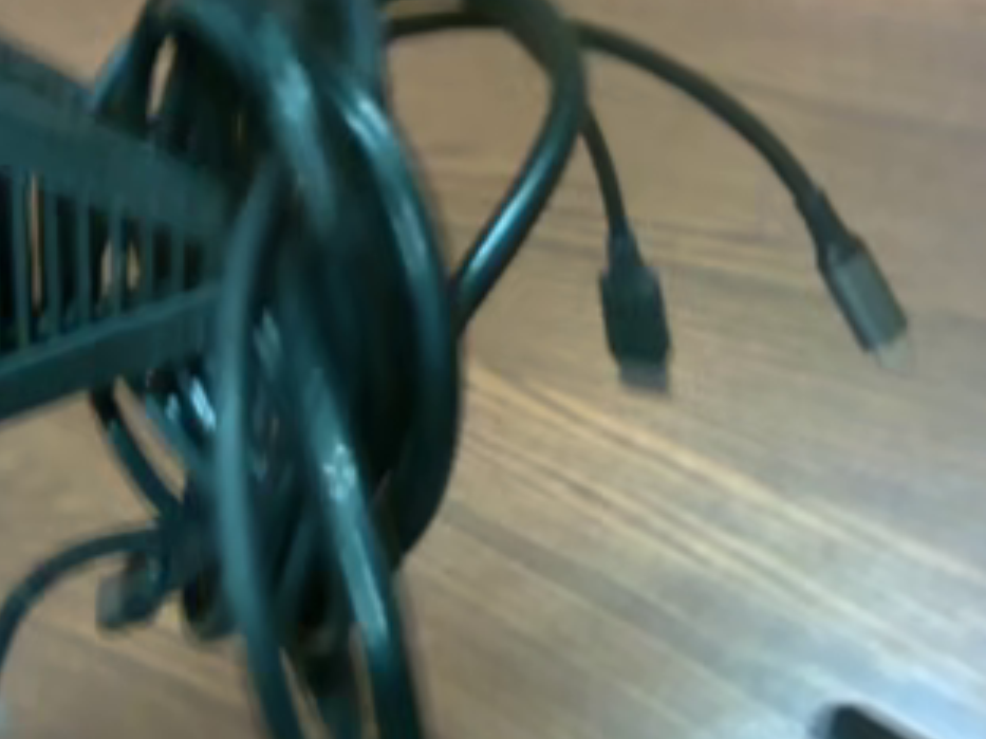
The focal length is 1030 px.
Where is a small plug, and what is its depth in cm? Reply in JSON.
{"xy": [854, 274], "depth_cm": 47.6}
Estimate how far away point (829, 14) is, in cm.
56.6
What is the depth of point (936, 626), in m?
0.400
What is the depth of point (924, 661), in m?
0.395
